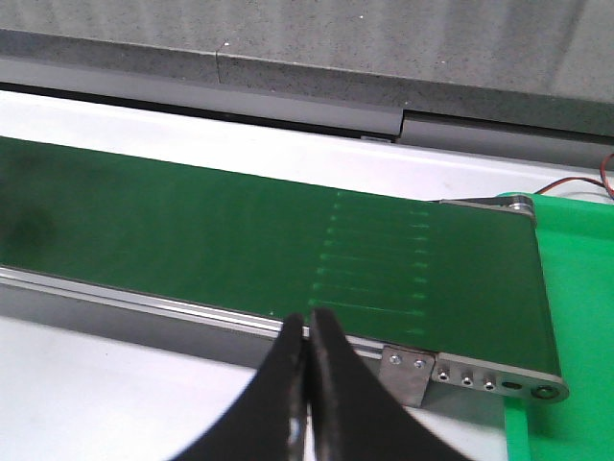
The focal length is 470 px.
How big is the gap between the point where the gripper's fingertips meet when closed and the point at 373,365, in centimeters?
22.1

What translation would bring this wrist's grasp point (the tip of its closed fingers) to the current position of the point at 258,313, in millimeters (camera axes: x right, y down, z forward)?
(-34, 33, 208)

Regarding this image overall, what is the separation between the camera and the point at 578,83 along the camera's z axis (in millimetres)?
518

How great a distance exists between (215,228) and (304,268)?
0.08 metres

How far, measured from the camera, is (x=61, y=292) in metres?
0.35

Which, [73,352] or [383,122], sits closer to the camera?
[73,352]

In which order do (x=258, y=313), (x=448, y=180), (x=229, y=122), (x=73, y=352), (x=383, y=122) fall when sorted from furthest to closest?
(x=229, y=122) → (x=383, y=122) → (x=448, y=180) → (x=73, y=352) → (x=258, y=313)

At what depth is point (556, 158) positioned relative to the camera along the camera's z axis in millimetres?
563

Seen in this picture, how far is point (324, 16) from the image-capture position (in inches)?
24.99

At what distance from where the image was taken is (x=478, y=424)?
0.34 m

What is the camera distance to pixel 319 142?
588 millimetres

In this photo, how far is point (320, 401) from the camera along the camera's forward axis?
0.276ft

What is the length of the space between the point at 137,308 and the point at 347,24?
45.7cm

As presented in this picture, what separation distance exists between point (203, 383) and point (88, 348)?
0.324ft

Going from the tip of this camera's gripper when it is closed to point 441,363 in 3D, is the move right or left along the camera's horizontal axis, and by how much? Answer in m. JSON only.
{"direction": "right", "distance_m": 0.084}

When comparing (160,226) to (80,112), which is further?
(80,112)

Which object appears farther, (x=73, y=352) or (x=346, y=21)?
(x=346, y=21)

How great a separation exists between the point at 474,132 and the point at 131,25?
445 millimetres

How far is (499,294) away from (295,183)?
0.621 feet

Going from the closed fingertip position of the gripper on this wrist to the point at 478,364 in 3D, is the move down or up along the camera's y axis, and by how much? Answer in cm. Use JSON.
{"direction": "down", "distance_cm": 5.8}

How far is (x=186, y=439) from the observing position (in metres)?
0.33

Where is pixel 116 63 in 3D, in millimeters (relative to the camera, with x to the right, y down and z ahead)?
(-230, -191, 585)

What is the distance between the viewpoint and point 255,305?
32.9 cm

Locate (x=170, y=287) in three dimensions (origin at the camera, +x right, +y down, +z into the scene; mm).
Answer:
(-95, 49, 338)

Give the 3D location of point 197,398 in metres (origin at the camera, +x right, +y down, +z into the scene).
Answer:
(-0.078, 0.131, 0.348)

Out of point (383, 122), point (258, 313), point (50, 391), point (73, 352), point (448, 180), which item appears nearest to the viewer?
point (258, 313)

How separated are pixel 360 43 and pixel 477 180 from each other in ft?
0.71
